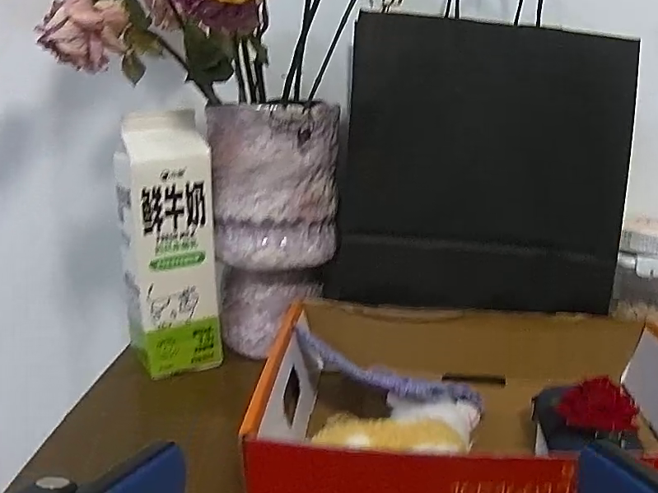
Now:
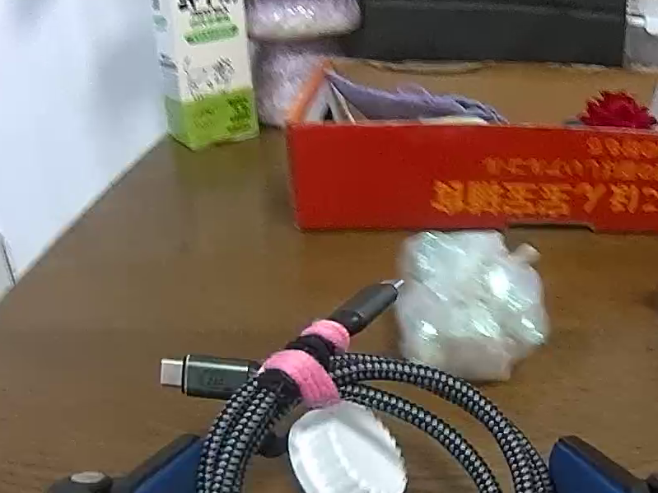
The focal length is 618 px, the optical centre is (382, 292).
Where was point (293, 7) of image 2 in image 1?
[264, 237]
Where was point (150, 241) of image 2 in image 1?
out of view
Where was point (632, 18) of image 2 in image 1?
[624, 257]
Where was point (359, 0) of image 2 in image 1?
[336, 228]
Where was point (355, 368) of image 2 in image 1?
out of view
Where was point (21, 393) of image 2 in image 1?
out of view
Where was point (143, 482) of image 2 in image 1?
on the gripper
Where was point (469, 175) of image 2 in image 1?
out of view
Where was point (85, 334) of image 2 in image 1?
out of view
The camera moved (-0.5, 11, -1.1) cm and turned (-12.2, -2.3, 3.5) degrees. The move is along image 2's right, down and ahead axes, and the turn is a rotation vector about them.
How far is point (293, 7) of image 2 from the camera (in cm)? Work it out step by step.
In image 1: (264, 237)
Lens distortion: too large to triangulate
Depth ≈ 52.2 cm
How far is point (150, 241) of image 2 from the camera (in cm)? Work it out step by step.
In image 1: out of view, so can't triangulate
Depth ≈ 38.5 cm
